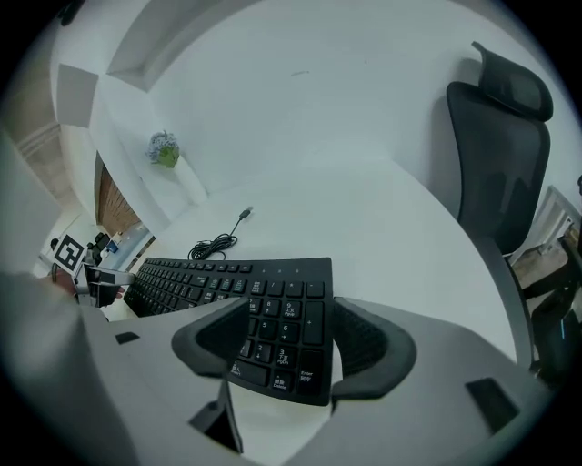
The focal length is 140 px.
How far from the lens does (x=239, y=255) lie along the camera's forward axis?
200 millimetres

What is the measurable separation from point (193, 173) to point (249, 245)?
0.444 meters

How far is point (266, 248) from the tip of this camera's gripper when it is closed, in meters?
0.096

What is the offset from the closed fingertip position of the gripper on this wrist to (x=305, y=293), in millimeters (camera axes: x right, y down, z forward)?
(18, -3, -5)

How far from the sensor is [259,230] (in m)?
0.233

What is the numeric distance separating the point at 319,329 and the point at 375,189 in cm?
25.0

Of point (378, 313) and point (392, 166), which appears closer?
point (378, 313)

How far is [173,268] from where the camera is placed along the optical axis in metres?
0.144

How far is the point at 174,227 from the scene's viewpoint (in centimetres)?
38.8

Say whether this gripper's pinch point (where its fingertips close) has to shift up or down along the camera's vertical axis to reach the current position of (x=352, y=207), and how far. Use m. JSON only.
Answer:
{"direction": "up", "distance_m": 0.090}

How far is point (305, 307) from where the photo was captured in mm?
96

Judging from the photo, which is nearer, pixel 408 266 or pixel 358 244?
pixel 408 266

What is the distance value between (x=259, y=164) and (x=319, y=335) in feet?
1.571

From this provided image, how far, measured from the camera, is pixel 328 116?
0.988 feet

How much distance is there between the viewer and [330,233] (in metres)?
0.184

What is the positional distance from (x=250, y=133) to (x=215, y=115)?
139mm

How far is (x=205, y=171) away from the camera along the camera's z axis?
1.598 ft

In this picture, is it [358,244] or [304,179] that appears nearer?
[358,244]

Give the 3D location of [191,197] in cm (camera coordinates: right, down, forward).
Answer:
(-38.4, -12.2, 45.7)

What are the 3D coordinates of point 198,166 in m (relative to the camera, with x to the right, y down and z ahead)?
(-0.378, -0.260, 0.473)

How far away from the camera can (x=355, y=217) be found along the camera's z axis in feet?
0.636

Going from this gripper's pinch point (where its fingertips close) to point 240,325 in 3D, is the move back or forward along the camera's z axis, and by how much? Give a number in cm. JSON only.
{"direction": "back", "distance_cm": 3.2}

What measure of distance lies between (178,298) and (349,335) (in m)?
0.165

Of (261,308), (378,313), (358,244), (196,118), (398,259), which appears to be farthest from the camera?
(196,118)

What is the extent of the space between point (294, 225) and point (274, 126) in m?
0.325

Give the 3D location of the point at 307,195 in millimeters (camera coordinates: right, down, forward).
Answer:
(35, -71, 279)

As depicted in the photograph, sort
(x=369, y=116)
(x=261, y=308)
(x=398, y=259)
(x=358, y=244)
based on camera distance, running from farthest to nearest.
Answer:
(x=369, y=116) → (x=358, y=244) → (x=398, y=259) → (x=261, y=308)
